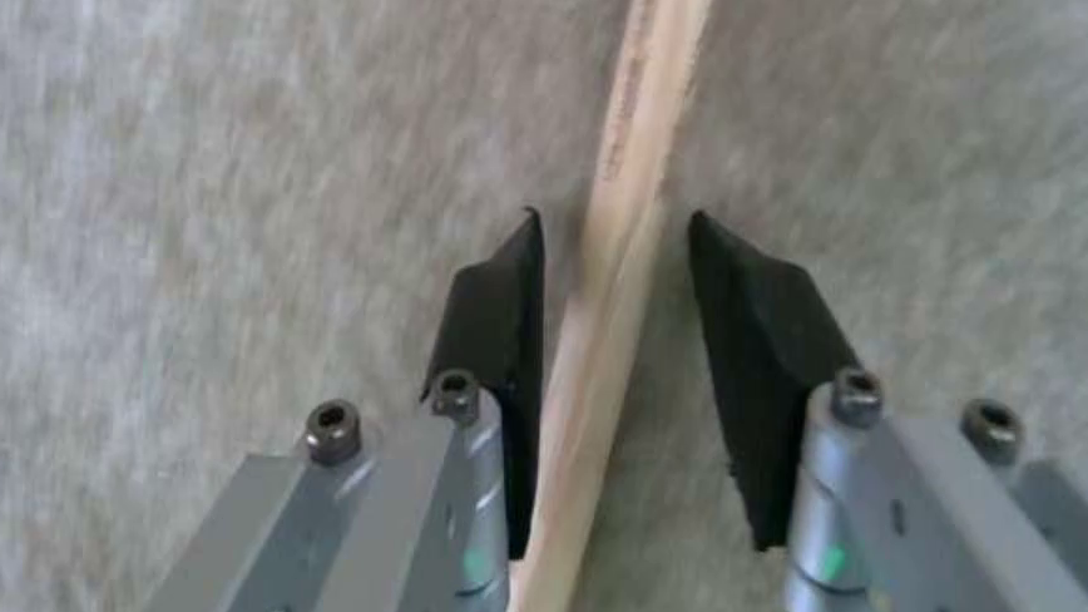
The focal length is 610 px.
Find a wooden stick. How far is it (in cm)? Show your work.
Position in the image: (639, 132)
Edges: (582, 228), (657, 246)
Size in the image = sqrt((657 - 582)**2 + (246 - 228)**2) = 77 px
Physical size ~ 1.6 cm
Distance from the camera = focal length * physical size / size in the image = 610 * 1.6 / 77 = 12.7 cm
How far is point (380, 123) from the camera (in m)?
0.139
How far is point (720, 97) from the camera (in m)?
0.124
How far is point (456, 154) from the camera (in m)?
0.136
